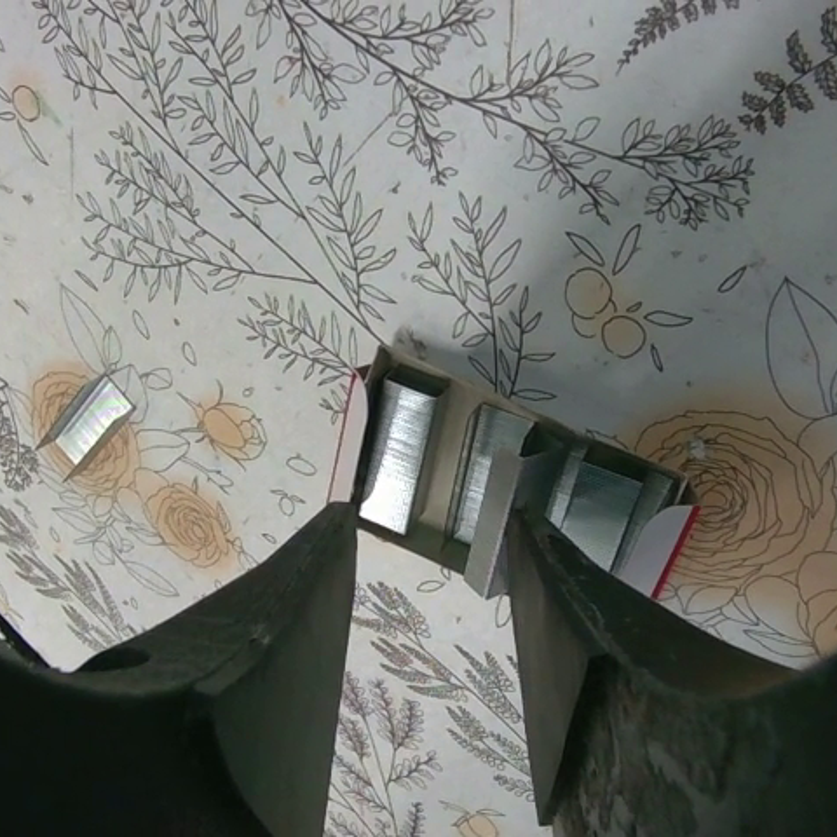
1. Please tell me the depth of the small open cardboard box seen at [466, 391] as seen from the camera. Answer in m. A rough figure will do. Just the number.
0.16
